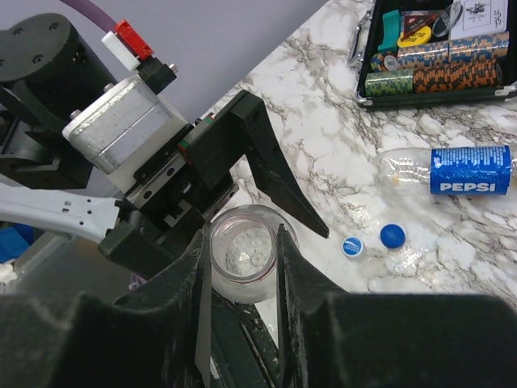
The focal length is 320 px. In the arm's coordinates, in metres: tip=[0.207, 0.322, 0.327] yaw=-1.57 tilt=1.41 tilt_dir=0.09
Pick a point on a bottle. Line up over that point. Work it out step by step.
Bottle: pixel (469, 170)
Spot straight below the gripper: (247, 237)
Offset right in the image ≈ 0.147 m
Offset up in the image ≈ 0.142 m
Image right, in the arm's axes = (cos(yaw), sin(yaw)) = (cos(-1.57), sin(-1.57)) = (0.001, -1.000)
Image up, in the arm's axes = (-sin(yaw), cos(yaw)) = (1.000, 0.001)
Move = offset right × image right + offset up × image up = 0.147 × (0.001, -1.000) + 0.142 × (1.000, 0.001) = (0.142, -0.147) m
Goal = tip + move = (0.207, 0.322) + (0.142, -0.147) = (0.349, 0.175) m
Length of the move = √(0.142² + (-0.147)²) = 0.204 m
Lined up before moving (within 0.02 m)? 0.204 ≥ 0.02, so no
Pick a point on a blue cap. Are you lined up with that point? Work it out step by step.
Blue cap: pixel (392, 234)
Spot straight below the gripper: (247, 237)
Offset right in the image ≈ 0.050 m
Offset up in the image ≈ 0.102 m
Image right, in the arm's axes = (cos(yaw), sin(yaw)) = (cos(-1.57), sin(-1.57)) = (0.001, -1.000)
Image up, in the arm's axes = (-sin(yaw), cos(yaw)) = (1.000, 0.001)
Move = offset right × image right + offset up × image up = 0.050 × (0.001, -1.000) + 0.102 × (1.000, 0.001) = (0.102, -0.050) m
Goal = tip + move = (0.207, 0.322) + (0.102, -0.050) = (0.309, 0.272) m
Length of the move = √(0.102² + (-0.050)²) = 0.114 m
Lined up (within 0.02 m)? 0.114 ≥ 0.02, so no
